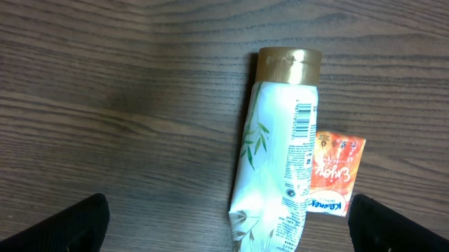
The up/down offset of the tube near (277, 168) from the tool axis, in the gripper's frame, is 3.6cm down.
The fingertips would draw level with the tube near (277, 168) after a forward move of 7.6cm.
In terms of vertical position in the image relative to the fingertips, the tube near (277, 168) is further up.
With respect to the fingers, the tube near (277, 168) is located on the right.
